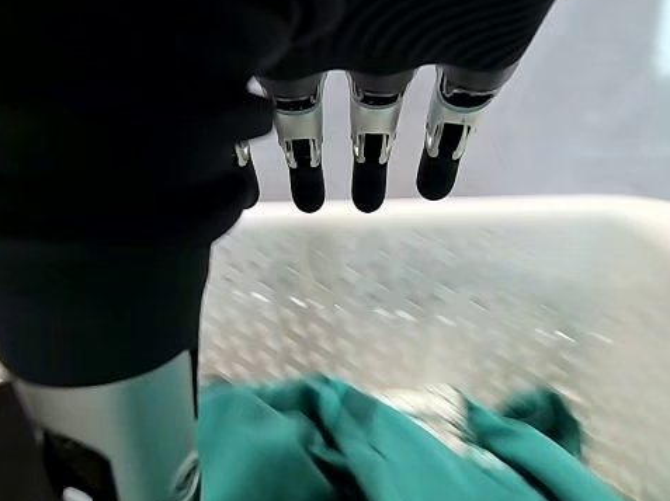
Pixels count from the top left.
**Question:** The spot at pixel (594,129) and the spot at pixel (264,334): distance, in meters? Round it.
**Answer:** 0.31 meters

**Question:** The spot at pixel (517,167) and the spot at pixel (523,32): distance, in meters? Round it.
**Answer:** 0.33 meters

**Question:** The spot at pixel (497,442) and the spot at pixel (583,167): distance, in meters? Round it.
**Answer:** 0.28 meters

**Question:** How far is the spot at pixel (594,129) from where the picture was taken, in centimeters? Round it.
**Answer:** 37 centimeters

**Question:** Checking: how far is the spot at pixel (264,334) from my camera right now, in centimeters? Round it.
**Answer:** 27 centimeters

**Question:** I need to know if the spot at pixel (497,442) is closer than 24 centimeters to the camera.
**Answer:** yes

